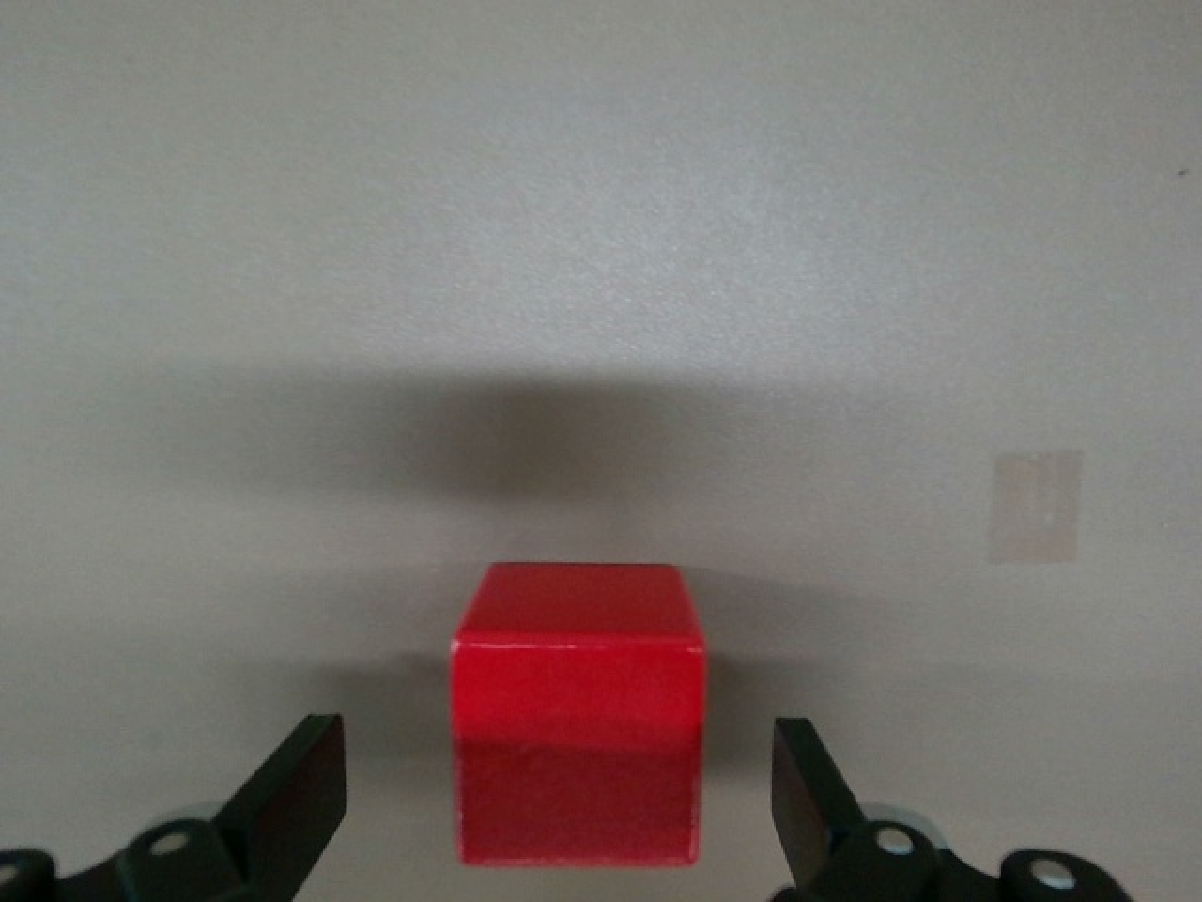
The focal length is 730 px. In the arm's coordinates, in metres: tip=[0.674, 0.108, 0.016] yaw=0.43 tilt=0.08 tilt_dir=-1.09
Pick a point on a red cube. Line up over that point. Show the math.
Red cube: pixel (577, 724)
Going straight down, the gripper lands at: (561, 734)
Gap right in the picture ≈ 0.005 m
Gap up in the picture ≈ 0.012 m
Picture right, in the arm's axes = (cos(yaw), sin(yaw)) = (cos(0.43), sin(0.43)) = (0.909, 0.417)
Picture up, in the arm's axes = (-sin(yaw), cos(yaw)) = (-0.417, 0.909)
Move = gap right × picture right + gap up × picture up = 0.005 × (0.909, 0.417) + 0.012 × (-0.417, 0.909) = (0.000, 0.013) m
New position = tip + move = (0.674, 0.108) + (0.000, 0.013) = (0.674, 0.121) m
Distance to move = √(0.000² + 0.013²) = 0.013 m
Lined up already (within 0.02 m)? 0.013 < 0.02, so yes
